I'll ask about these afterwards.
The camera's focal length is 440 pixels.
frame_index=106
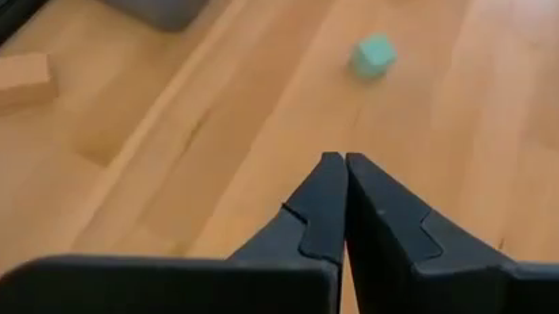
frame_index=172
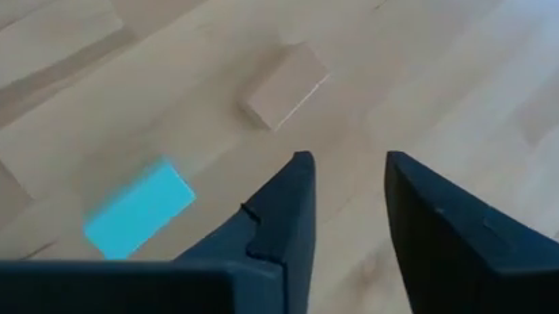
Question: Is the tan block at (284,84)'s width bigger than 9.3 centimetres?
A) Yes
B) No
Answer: B) No

